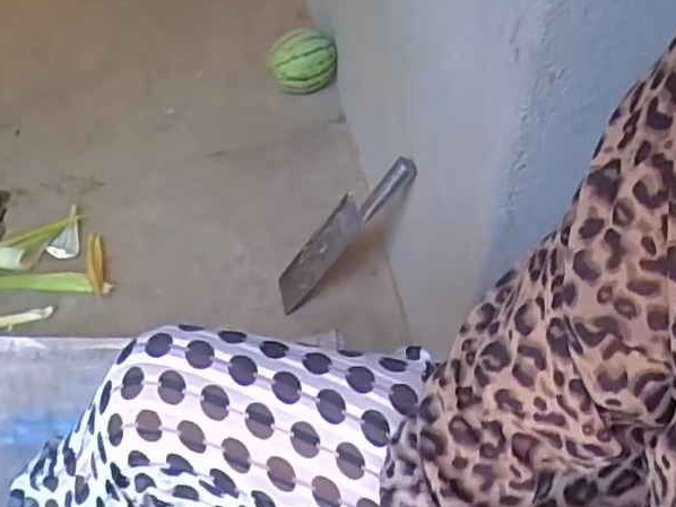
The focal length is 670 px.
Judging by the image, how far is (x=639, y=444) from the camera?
320 mm

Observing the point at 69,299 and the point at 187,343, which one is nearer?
the point at 187,343

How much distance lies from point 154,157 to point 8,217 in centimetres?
29.1

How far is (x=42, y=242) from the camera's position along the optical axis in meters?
1.148

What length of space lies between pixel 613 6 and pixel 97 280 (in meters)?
0.878

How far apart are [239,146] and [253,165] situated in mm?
51

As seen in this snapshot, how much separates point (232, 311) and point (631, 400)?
0.905m

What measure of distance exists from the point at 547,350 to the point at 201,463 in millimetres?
233

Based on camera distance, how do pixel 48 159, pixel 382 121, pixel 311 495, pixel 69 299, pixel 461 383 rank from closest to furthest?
pixel 461 383 < pixel 311 495 < pixel 69 299 < pixel 382 121 < pixel 48 159

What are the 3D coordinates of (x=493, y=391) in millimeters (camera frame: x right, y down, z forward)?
(76, 68, 334)

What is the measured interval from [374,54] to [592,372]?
2.722 feet

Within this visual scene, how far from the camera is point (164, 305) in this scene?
43.74 inches

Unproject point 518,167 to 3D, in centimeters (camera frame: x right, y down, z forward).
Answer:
(16.8, -8.0, 62.5)

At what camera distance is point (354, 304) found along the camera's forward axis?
1.101 metres

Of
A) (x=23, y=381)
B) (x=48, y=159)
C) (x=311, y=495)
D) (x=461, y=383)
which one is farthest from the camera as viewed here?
(x=48, y=159)

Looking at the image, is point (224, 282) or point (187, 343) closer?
point (187, 343)

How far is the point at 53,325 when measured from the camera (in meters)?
1.060

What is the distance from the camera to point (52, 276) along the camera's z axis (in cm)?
111.0

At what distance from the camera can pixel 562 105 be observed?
0.588m

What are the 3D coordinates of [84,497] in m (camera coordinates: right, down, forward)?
(-0.184, 0.177, 0.498)

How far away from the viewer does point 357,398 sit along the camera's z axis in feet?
1.402
